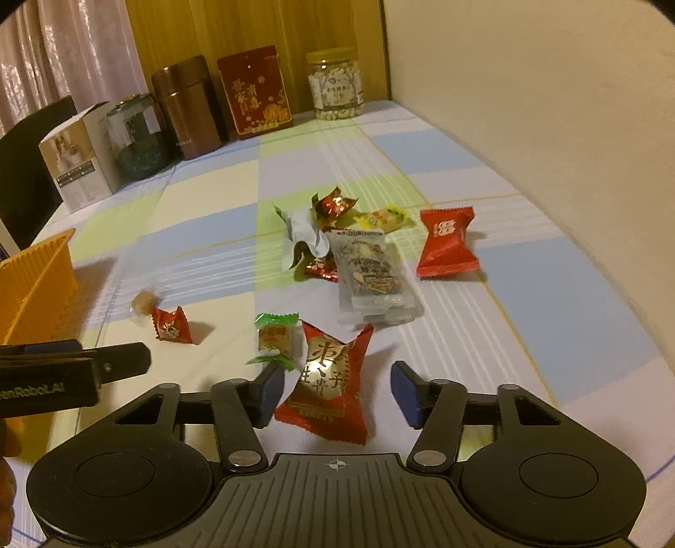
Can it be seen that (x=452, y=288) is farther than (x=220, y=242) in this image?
No

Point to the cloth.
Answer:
[527, 304]

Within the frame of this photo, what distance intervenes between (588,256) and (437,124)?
34.7 centimetres

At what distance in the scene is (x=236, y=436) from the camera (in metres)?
0.065

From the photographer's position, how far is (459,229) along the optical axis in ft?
0.749

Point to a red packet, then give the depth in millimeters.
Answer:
(327, 379), 159 millimeters

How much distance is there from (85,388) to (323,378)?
11.7 cm

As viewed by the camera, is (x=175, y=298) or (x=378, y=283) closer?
(x=378, y=283)

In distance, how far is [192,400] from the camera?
0.084m

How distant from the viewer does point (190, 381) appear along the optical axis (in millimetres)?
200

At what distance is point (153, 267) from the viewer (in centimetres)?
30.2

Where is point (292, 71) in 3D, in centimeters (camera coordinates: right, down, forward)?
(-8.9, -45.0, 52.8)

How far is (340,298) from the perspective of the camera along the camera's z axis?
0.687ft

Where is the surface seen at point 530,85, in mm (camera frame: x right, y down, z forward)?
(198, -210, 224)

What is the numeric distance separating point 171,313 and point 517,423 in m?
0.230

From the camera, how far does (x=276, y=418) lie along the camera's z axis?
169mm

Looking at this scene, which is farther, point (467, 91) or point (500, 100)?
point (467, 91)

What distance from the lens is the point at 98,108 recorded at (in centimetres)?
41.5

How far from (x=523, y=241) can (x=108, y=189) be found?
2.242ft
